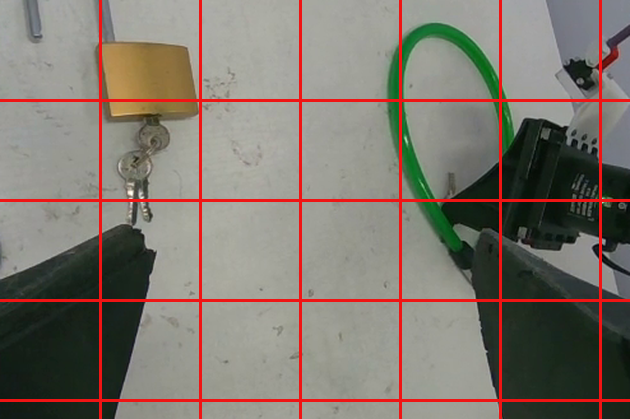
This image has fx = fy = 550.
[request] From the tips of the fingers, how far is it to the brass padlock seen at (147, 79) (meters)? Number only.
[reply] 0.22
